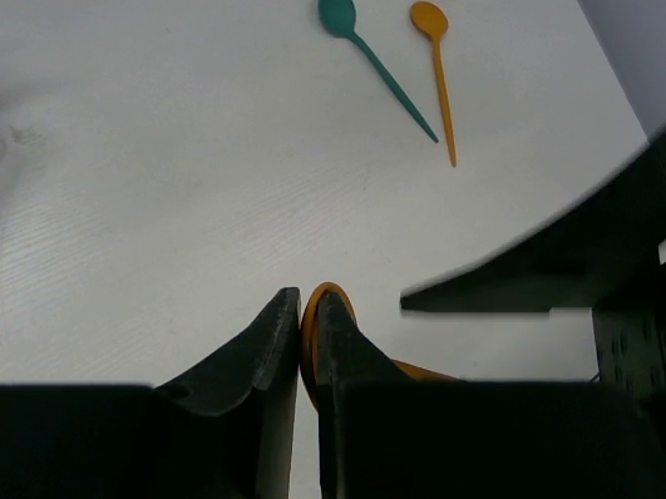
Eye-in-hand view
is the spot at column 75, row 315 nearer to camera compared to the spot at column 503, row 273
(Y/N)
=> N
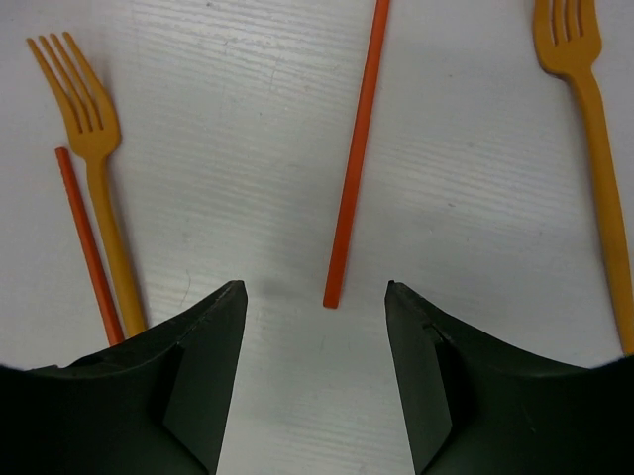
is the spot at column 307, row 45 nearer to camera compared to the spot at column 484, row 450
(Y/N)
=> N
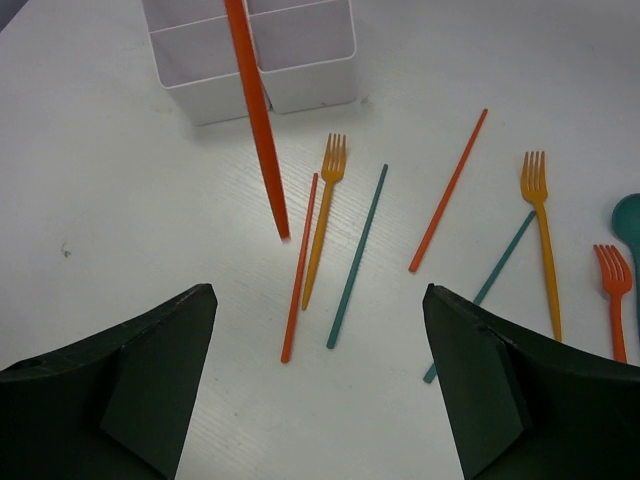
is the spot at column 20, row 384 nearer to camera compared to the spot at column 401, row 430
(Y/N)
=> Y
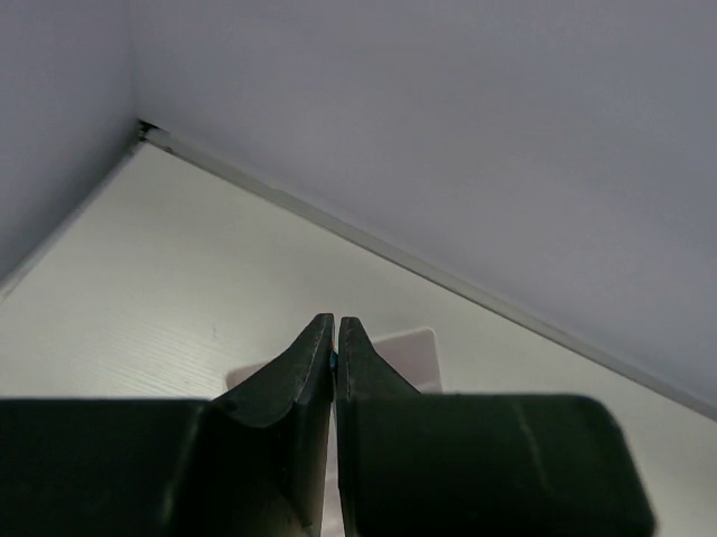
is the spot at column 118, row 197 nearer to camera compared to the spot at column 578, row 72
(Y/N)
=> N
